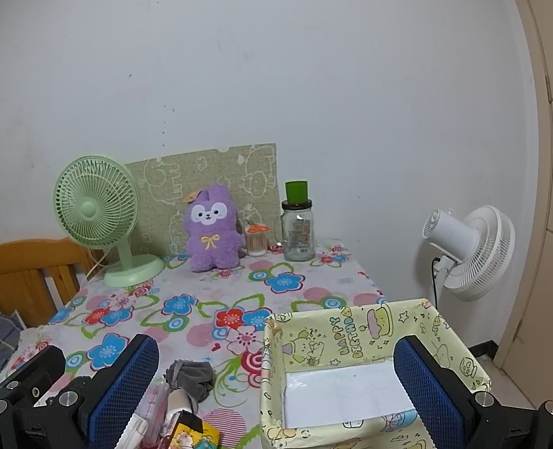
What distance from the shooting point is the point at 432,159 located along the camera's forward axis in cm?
77.4

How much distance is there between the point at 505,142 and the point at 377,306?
37.54 inches

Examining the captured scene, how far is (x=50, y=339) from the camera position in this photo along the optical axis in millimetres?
391

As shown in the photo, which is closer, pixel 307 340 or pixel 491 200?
pixel 307 340

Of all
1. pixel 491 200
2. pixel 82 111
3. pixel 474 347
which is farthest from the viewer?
pixel 474 347

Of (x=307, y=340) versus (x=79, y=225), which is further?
(x=79, y=225)

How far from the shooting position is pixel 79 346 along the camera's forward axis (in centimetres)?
38.1

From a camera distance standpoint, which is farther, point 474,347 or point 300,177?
point 474,347

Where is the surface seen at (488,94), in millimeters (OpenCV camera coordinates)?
(733, -482, 717)

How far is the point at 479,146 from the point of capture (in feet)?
2.517

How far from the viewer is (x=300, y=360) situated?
306 millimetres

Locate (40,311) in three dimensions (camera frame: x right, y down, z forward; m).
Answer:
(-0.888, 0.296, 0.760)

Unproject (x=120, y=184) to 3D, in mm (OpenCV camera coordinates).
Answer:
(-322, -91, 527)

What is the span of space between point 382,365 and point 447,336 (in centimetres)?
10.5

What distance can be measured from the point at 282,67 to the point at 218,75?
0.553 ft

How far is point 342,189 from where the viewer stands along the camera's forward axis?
781 millimetres

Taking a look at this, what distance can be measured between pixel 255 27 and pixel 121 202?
56.8cm

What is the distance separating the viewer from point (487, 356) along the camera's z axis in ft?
3.425

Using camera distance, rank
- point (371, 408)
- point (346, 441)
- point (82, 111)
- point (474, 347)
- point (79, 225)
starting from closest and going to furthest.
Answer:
point (346, 441) → point (371, 408) → point (79, 225) → point (82, 111) → point (474, 347)

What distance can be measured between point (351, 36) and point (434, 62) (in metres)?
0.280

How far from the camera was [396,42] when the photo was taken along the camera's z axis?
67.1 cm

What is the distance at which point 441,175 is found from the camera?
788mm

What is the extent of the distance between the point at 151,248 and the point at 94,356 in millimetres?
450
